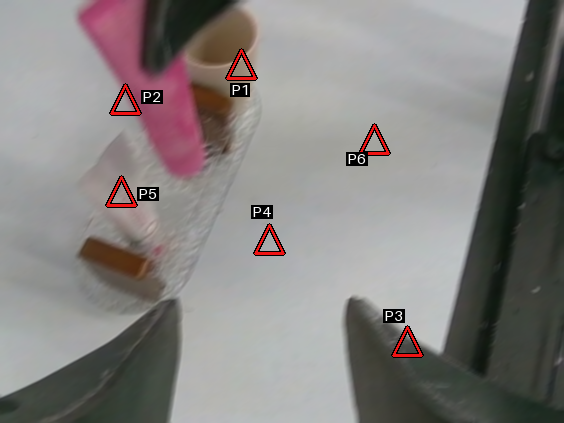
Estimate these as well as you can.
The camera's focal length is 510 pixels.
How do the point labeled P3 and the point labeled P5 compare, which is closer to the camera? The point labeled P3
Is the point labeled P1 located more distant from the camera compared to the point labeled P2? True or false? False
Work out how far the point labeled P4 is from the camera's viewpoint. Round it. Around 20 inches
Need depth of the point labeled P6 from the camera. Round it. Around 22 inches
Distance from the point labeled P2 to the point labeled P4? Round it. Around 9 inches
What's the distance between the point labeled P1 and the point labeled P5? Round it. Around 7 inches
